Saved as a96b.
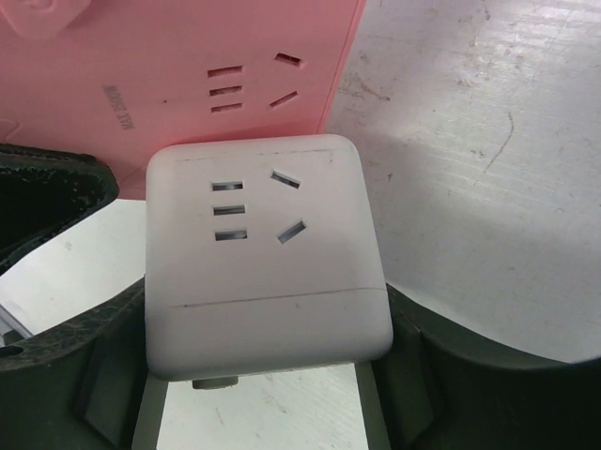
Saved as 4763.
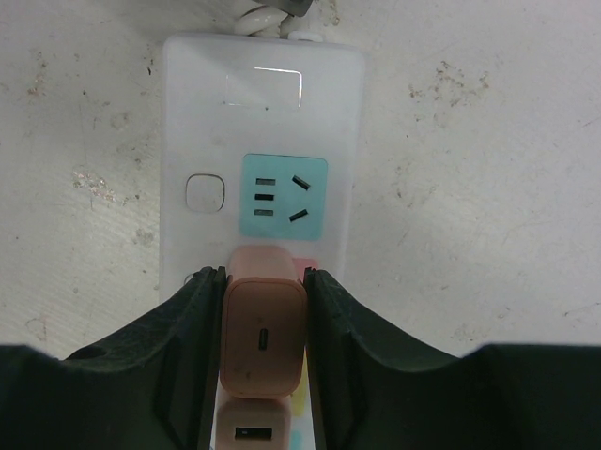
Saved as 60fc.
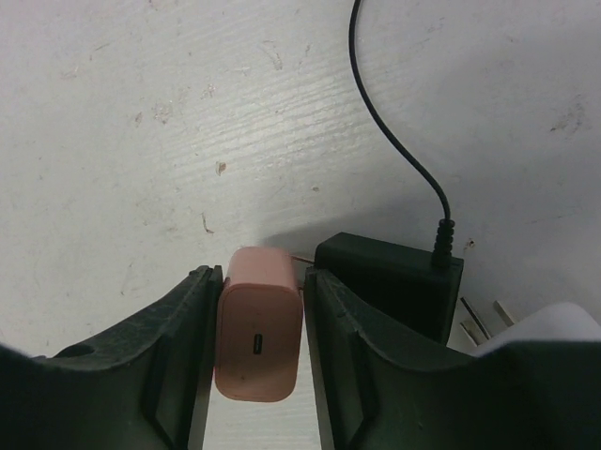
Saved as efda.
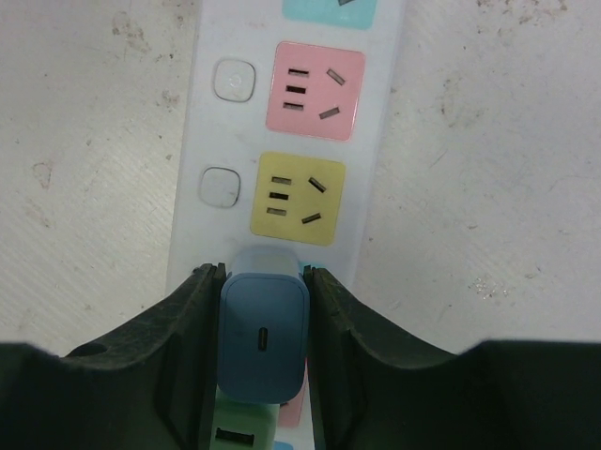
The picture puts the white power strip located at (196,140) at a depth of 6.4 inches.
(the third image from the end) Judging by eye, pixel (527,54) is 7.7 inches from the camera.
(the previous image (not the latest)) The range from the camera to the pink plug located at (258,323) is 5.0 inches.
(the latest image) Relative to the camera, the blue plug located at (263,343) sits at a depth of 4.8 inches.
